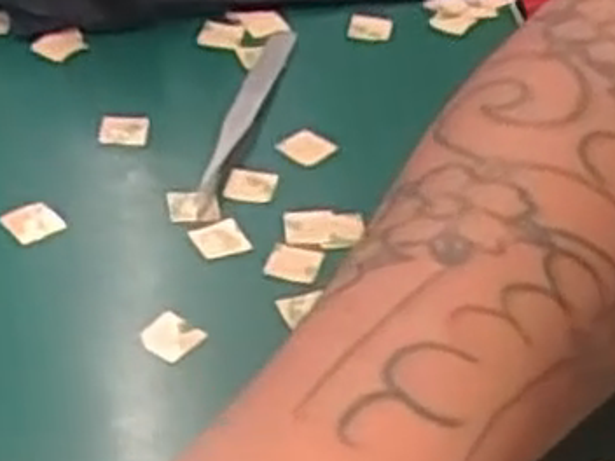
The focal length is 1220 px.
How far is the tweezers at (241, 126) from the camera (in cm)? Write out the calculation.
Opposite edges: (288, 30), (196, 215)
Actual size parallel to the image plane ≈ 7.2 cm
Apparent size = √((288 - 196)² + (215 - 30)²) = 207 px
Depth = focal length × actual size / apparent size = 1220 × 7.2 / 207 = 42.4 cm
